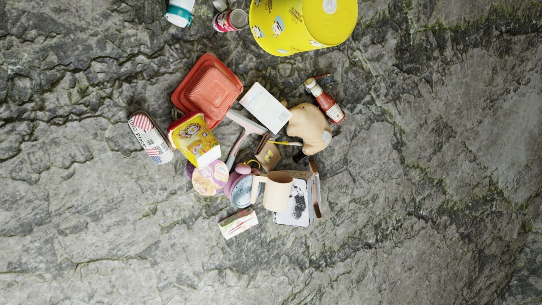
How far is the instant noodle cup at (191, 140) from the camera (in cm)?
106.0
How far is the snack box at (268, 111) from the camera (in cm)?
121.0
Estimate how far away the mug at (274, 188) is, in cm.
121.1
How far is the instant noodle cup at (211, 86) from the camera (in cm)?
111.7
